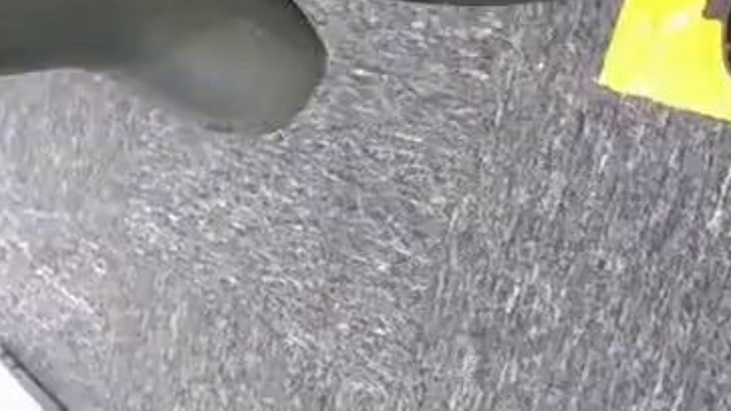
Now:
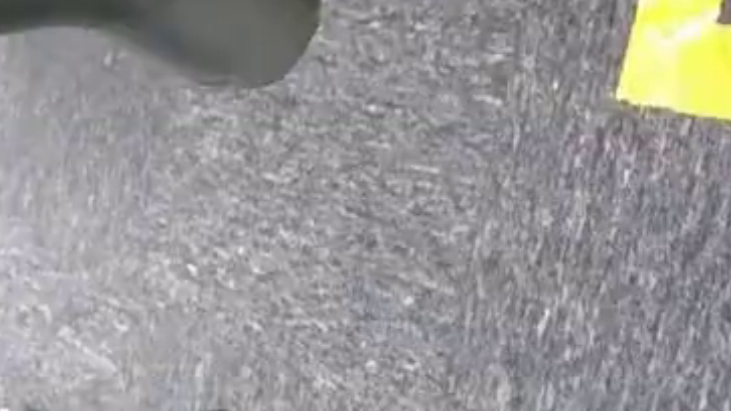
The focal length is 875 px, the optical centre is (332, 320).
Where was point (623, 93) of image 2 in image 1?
[605, 79]
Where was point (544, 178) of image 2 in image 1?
[524, 156]
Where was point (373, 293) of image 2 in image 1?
[349, 256]
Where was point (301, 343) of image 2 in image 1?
[275, 300]
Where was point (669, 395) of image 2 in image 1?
[627, 379]
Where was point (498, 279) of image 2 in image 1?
[472, 252]
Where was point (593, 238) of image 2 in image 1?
[566, 220]
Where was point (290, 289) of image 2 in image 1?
[269, 245]
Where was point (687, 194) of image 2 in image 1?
[660, 184]
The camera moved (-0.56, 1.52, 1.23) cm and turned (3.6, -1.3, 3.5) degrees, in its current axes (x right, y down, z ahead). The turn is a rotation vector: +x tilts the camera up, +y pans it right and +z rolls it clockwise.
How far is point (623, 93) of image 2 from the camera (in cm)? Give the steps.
Match in image 1: (605, 79)
Lens distortion: small
Corrected for the turn = (605, 79) rotated by (-3.6, 1.3, -3.5) degrees = (609, 119)
Shift in y = 119 - 93 = 26 px
Pixels from centre = 119 - 320 = -201 px
Depth = (focal length · move down - pixels from centre · move ahead) / shift = (875 · 1.52 - (-201) · 1.23) / 26 = (1330 - (-247.23)) / 26 = 1577.23 / 26 = 60.7 cm
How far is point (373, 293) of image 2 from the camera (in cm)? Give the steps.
Match in image 1: (349, 256)
Lens distortion: small
Corrected for the turn = (349, 256) rotated by (-3.6, 1.3, -3.5) degrees = (367, 310)
Shift in y = 310 - 293 = 17 px
Pixels from centre = 310 - 320 = -10 px
Depth = (focal length · move down - pixels from centre · move ahead) / shift = (875 · 1.52 - (-10) · 1.23) / 17 = (1330 - (-12.3)) / 17 = 1342.3 / 17 = 79.0 cm
